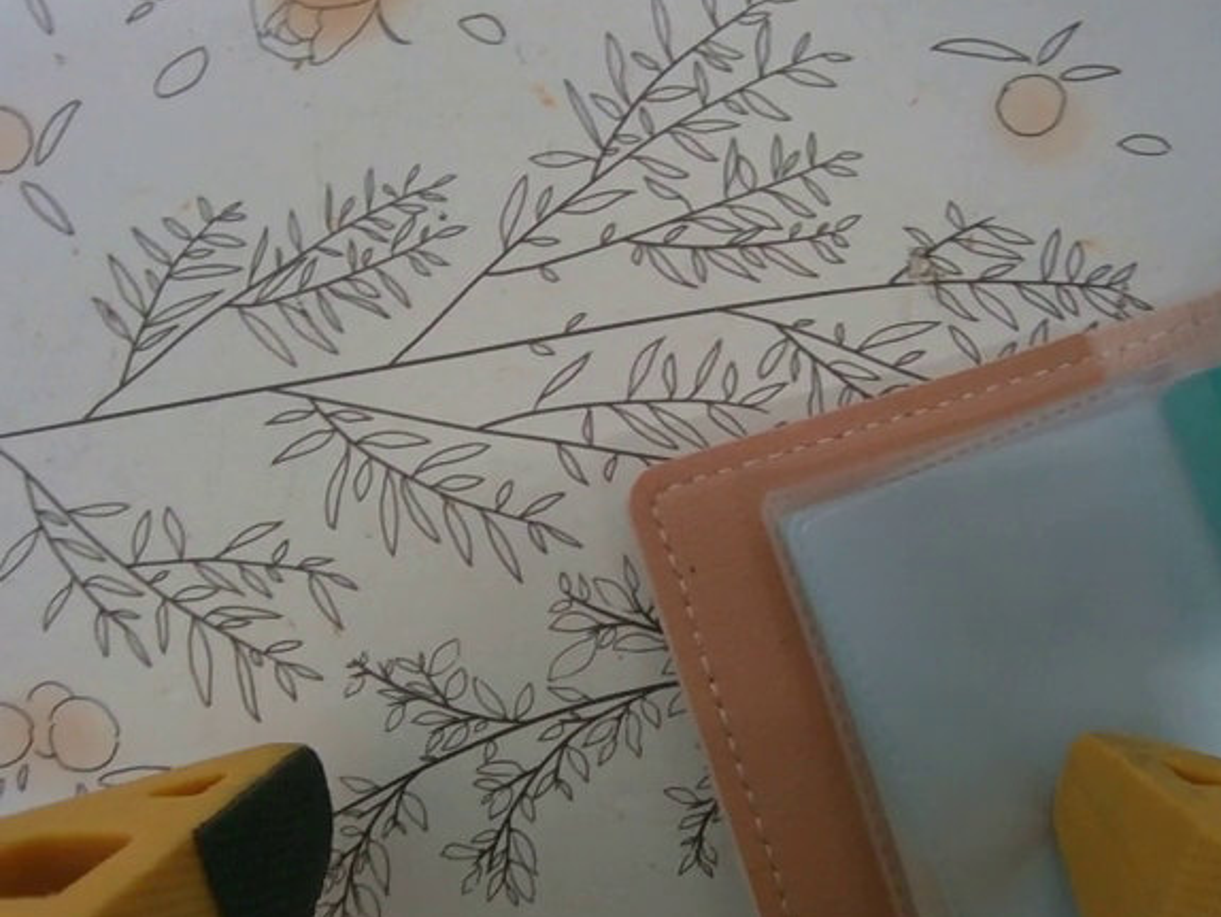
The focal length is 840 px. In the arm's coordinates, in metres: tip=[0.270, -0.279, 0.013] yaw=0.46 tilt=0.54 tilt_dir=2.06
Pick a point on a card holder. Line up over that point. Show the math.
Card holder: pixel (724, 664)
Where the gripper would land: (690, 768)
Gap right in the image ≈ 0.004 m
Gap up in the image ≈ 0.013 m
Image right, in the arm's axes = (cos(yaw), sin(yaw)) = (cos(0.46), sin(0.46)) = (0.896, 0.444)
Image up, in the arm's axes = (-sin(yaw), cos(yaw)) = (-0.444, 0.896)
Move = gap right * image right + gap up * image up = 0.004 * (0.896, 0.444) + 0.013 * (-0.444, 0.896) = (-0.002, 0.013) m
New position = tip + move = (0.270, -0.279) + (-0.002, 0.013) = (0.268, -0.266) m
Distance to move = sqrt((-0.002)^2 + 0.013^2) = 0.013 m
Lined up before moving (within 0.02 m)? 0.013 < 0.02, so yes
